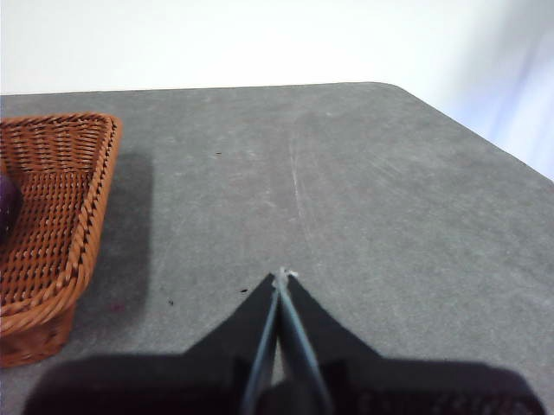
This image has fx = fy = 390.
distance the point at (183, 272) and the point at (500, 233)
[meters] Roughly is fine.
0.30 m.
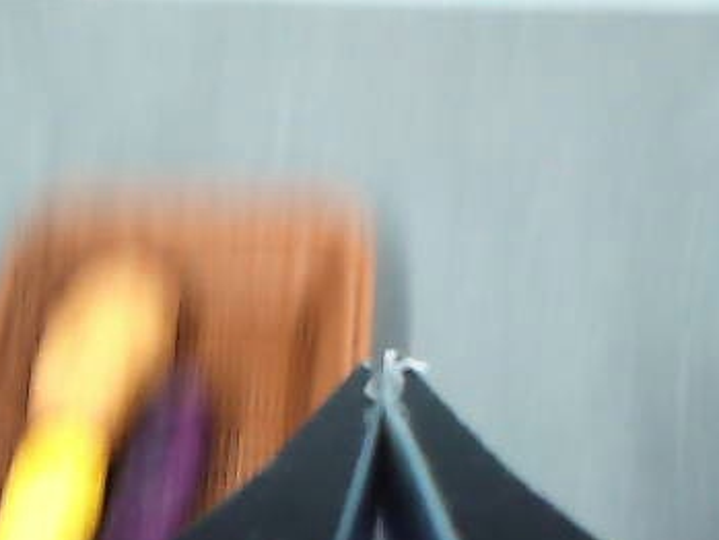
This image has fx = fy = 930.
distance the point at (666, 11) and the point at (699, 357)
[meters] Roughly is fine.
0.33 m.
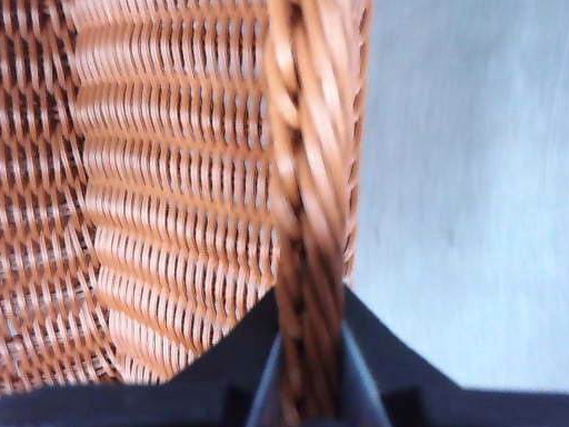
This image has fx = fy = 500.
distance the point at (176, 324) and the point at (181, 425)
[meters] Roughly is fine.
0.18 m.
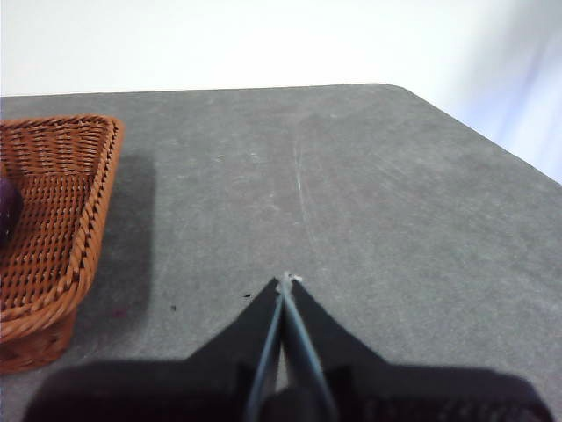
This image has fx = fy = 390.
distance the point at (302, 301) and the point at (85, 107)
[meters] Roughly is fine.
0.64 m.
